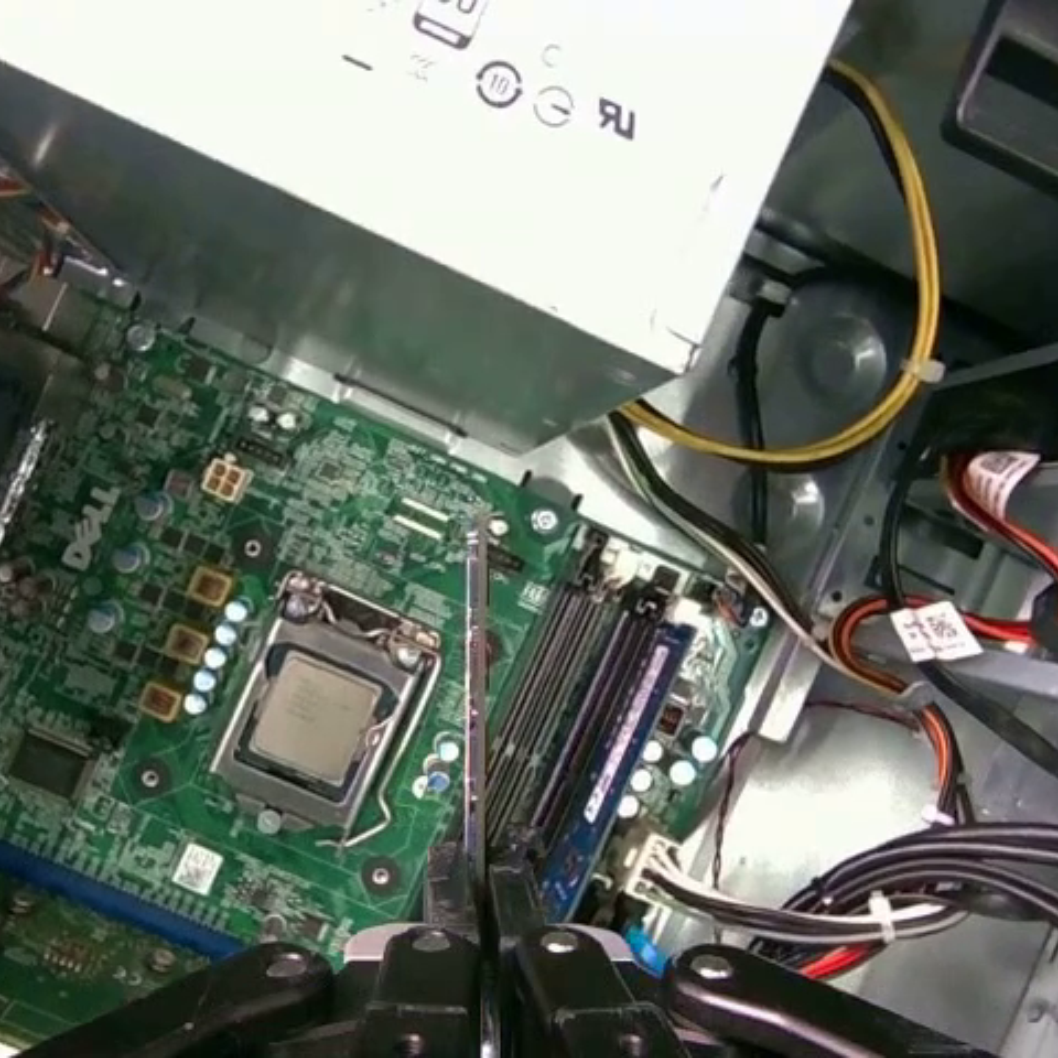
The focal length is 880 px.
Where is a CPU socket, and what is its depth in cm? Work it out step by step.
Position in the image: (342, 682)
Opposite edges: (282, 811), (370, 604)
Apparent span = sqrt((370 - 282)^2 + (811 - 604)^2) = 225 px
Actual span ≈ 6.6 cm
Depth = focal length * actual span / apparent span = 880 * 6.6 / 225 = 25.8 cm
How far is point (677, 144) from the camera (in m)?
0.123
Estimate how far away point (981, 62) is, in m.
0.128
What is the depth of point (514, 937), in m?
0.111
